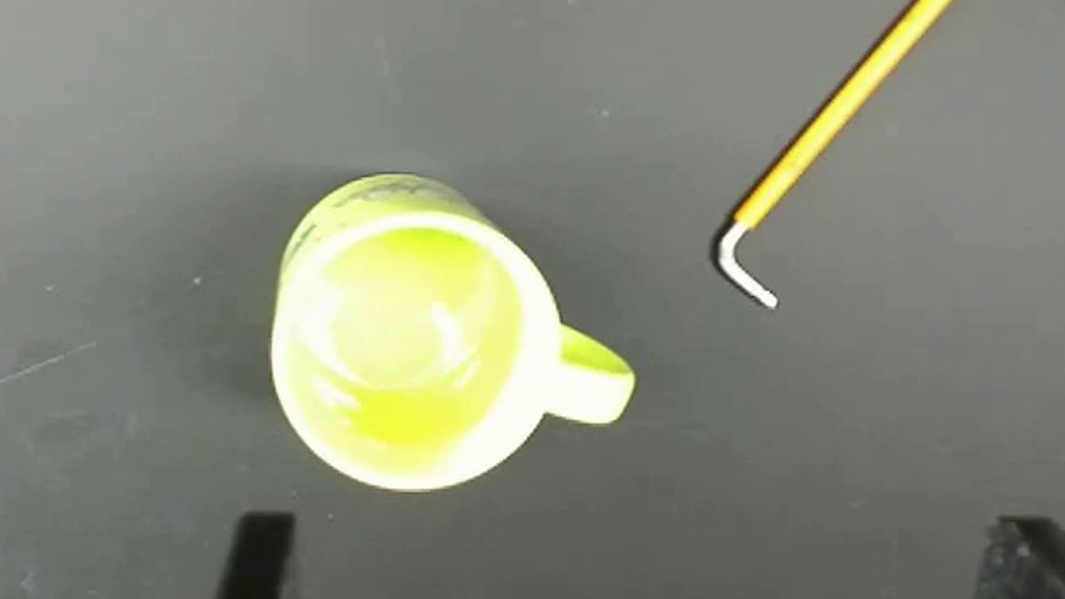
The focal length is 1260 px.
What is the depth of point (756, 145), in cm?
46.7
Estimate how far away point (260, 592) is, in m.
0.135
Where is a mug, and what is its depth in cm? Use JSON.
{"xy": [412, 345], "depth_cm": 45.3}
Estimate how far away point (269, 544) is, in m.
0.145
